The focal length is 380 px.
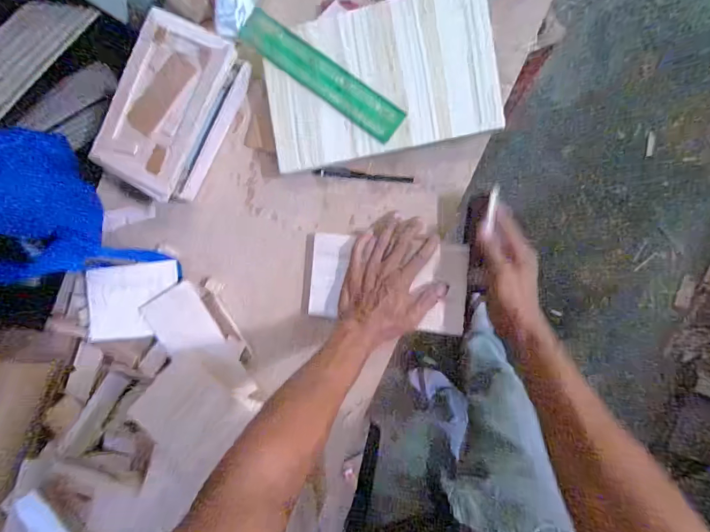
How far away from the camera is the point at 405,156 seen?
50.3 centimetres

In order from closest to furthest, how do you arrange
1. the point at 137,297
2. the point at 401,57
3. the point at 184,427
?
the point at 401,57, the point at 184,427, the point at 137,297

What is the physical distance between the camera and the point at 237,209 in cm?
54.9

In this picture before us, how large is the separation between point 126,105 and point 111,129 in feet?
0.13

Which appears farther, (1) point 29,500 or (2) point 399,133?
(1) point 29,500

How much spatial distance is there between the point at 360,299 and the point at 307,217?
146mm

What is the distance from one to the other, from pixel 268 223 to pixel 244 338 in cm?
17.2

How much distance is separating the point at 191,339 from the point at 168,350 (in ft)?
0.13

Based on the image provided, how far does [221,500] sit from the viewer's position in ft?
0.89

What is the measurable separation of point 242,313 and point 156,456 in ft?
0.74

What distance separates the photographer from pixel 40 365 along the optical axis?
0.62 metres

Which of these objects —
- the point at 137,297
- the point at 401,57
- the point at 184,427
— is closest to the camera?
the point at 401,57

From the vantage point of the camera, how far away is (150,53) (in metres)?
0.49

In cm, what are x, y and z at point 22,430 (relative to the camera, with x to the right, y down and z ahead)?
(-56.1, 27.6, 62.3)

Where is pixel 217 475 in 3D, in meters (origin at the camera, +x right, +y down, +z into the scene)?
(-0.103, 0.156, 0.284)

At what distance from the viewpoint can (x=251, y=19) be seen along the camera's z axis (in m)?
0.50

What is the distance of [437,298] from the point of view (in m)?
0.49

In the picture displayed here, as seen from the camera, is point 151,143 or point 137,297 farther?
point 137,297

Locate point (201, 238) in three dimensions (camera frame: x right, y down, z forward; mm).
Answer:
(-230, -41, 552)

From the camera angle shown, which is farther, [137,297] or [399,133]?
[137,297]

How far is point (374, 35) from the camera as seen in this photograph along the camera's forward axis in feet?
1.56

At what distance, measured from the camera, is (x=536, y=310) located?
0.43 m

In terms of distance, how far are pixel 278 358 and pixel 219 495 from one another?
0.895 ft
